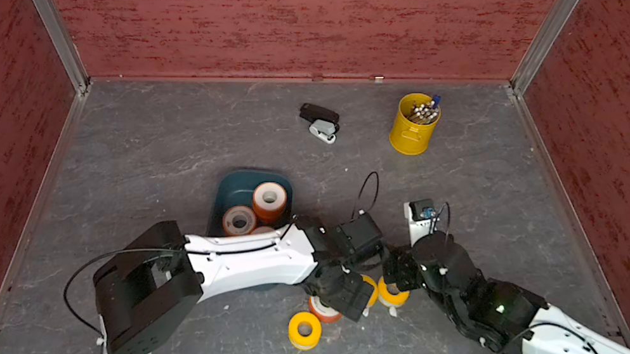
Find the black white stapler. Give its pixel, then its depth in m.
(324, 126), 1.093 m
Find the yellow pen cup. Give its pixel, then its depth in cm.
(417, 115), 94.4 cm
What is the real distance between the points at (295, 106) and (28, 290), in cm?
70.4
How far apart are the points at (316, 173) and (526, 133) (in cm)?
56.0
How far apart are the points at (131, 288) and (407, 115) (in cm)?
70.7
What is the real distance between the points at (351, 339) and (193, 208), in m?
0.413
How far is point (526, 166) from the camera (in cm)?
107.8
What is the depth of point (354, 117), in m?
1.151
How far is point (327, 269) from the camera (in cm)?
60.4
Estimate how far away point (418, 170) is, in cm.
105.9
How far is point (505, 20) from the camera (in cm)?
112.0
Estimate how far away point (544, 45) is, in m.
1.151
